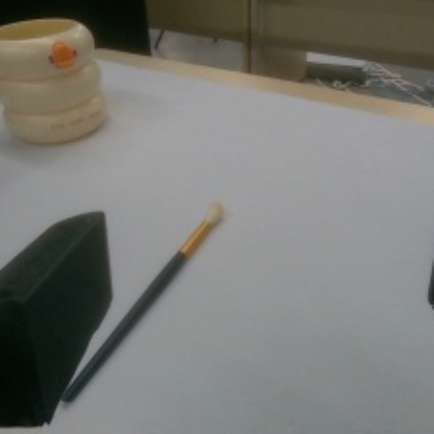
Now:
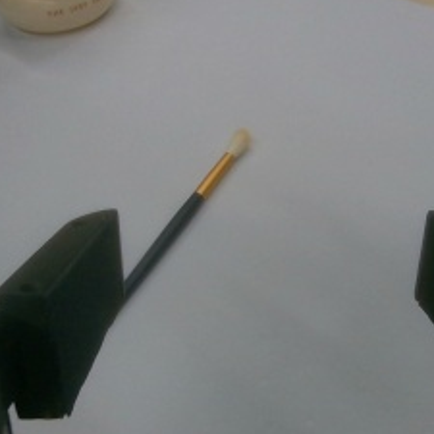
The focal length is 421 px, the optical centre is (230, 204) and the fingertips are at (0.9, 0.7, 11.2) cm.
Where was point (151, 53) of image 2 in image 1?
[137, 153]
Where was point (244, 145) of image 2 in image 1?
[218, 215]
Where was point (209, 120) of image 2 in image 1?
[188, 199]
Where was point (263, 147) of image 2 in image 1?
[237, 217]
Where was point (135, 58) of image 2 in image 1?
[124, 158]
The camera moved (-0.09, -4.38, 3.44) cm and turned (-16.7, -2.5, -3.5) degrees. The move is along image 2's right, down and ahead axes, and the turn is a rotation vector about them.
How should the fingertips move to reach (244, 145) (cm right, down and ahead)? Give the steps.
Same point in image 1: (218, 215)
Lens distortion: small
Without the rotation = (218, 215) rotated by (16.7, 2.5, 3.5) degrees = (240, 89)
Shift in y = 89 − 145 = -56 px
Pixels from centre = 89 − 204 = -115 px
Depth = (focal length × move down − pixels from centre × move ahead) / shift = (421 × (-4.38) − (-115) × 3.44) / (-56) = (-1843.98 − (-395.6)) / (-56) = -1448.38 / (-56) = 25.9 cm
Right of the camera = (x − centre x) × depth / focal length = (244 − 230) × 25.9 / 421 = 0.9 cm
Down from the camera = (y − centre y) × depth / focal length = (145 − 204) × 25.9 / 421 = -3.6 cm
Offset = (right, down, depth) − fingertips = (0.9, -3.6, 25.9) − (0.9, 0.7, 11.2) = (0.0, -4.3, 14.7) cm
If I closed now, would that point be between the fingertips? no
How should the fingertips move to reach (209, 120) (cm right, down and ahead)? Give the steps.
Same point in image 1: (188, 199)
Lens distortion: small
Without the rotation = (188, 199) rotated by (16.7, 2.5, 3.5) degrees = (209, 70)
Shift in y = 70 − 120 = -50 px
Pixels from centre = 70 − 204 = -134 px
Depth = (focal length × move down − pixels from centre × move ahead) / shift = (421 × (-4.38) − (-134) × 3.44) / (-50) = (-1843.98 − (-460.96)) / (-50) = -1383.02 / (-50) = 27.7 cm
Right of the camera = (x − centre x) × depth / focal length = (209 − 230) × 27.7 / 421 = -1.4 cm
Down from the camera = (y − centre y) × depth / focal length = (120 − 204) × 27.7 / 421 = -5.5 cm
Offset = (right, down, depth) − fingertips = (-1.4, -5.5, 27.7) − (0.9, 0.7, 11.2) = (-2.3, -6.2, 16.5) cm
If I closed now, would that point be between the fingertips? no
